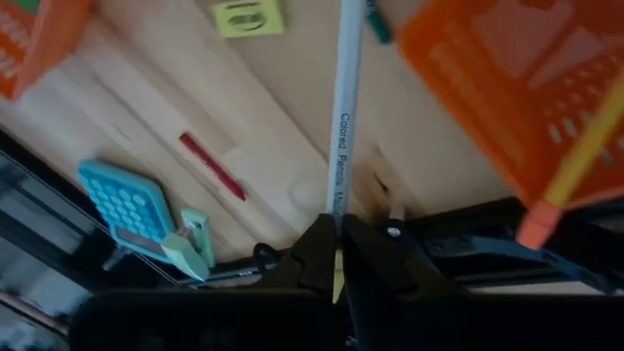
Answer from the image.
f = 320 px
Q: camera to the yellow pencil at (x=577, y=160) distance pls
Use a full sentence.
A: Along the camera's viewing axis, the yellow pencil at (x=577, y=160) is 13.7 cm out.
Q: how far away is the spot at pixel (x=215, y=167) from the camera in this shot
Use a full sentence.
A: As far as I can tell, the spot at pixel (x=215, y=167) is 30.2 cm from the camera.
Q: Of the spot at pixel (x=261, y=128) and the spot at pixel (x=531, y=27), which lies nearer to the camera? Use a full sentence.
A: Of the spot at pixel (x=261, y=128) and the spot at pixel (x=531, y=27), the camera is closer to the spot at pixel (x=531, y=27).
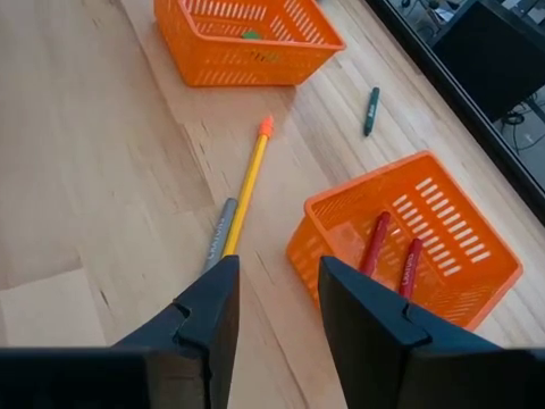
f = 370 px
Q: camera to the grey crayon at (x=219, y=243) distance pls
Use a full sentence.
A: Along the camera's viewing axis, the grey crayon at (x=219, y=243) is 23.7 cm out.
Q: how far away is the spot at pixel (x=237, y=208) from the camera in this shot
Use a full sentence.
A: As far as I can tell, the spot at pixel (x=237, y=208) is 25.9 cm from the camera.
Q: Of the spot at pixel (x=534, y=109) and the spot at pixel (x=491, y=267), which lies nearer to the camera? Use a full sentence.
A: Of the spot at pixel (x=534, y=109) and the spot at pixel (x=491, y=267), the camera is closer to the spot at pixel (x=491, y=267).
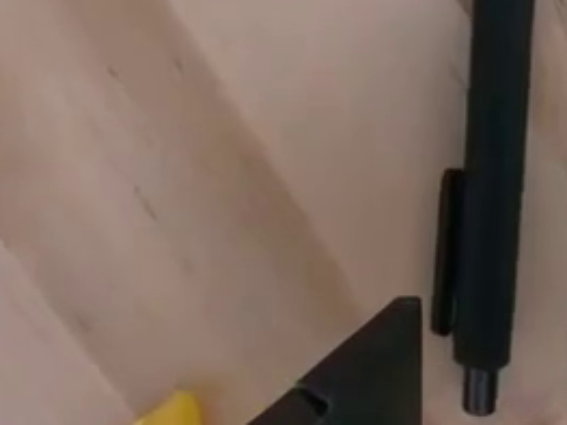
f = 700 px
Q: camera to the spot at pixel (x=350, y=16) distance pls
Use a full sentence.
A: Along the camera's viewing axis, the spot at pixel (x=350, y=16) is 11.7 cm out.
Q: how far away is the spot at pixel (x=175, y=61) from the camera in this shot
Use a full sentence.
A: As far as I can tell, the spot at pixel (x=175, y=61) is 12.6 cm from the camera.
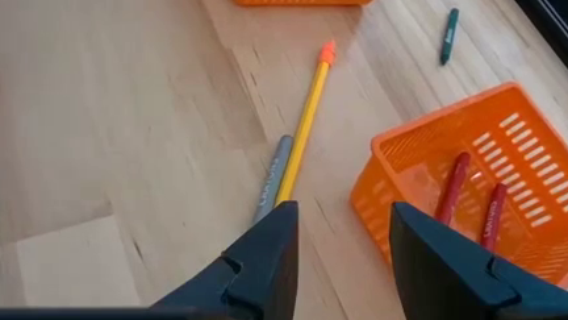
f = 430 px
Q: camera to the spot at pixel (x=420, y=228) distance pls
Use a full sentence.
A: Along the camera's viewing axis, the spot at pixel (x=420, y=228) is 8.8 cm out.
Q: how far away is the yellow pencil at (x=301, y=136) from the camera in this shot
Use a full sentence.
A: As far as I can tell, the yellow pencil at (x=301, y=136) is 26.4 cm from the camera.
